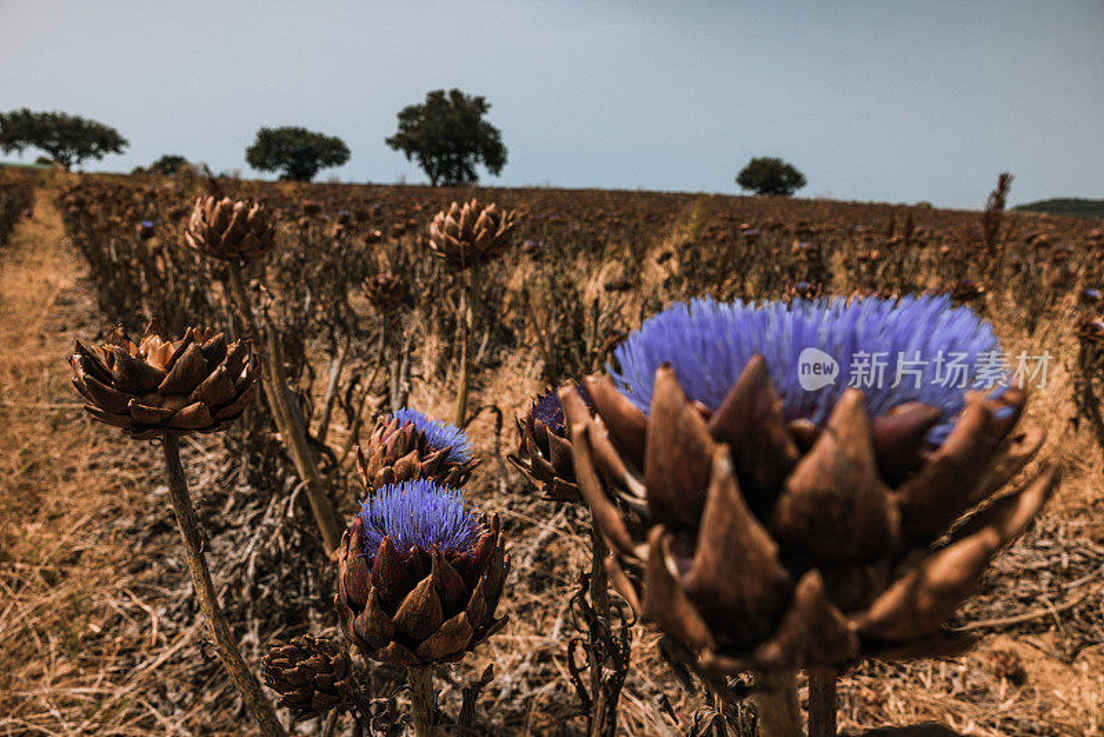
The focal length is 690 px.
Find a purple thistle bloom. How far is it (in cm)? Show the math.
Pixel: (825, 330)
Edges: (616, 349), (1002, 355)
Size in the image = √((1002 - 616)² + (355 - 349)²) = 386 px
True size ≈ 10.9 cm
Depth = focal length · true size / size in the image = 690 · 10.9 / 386 = 19.5 cm
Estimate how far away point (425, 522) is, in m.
0.270
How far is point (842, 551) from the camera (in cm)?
17.7
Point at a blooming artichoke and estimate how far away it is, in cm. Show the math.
Pixel: (801, 479)
Edges: (577, 475), (1053, 479)
Size in the image = √((1053 - 577)² + (479 - 475)²) = 476 px
True size ≈ 12.5 cm
Depth = focal length · true size / size in the image = 690 · 12.5 / 476 = 18.1 cm
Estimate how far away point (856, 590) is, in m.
0.178
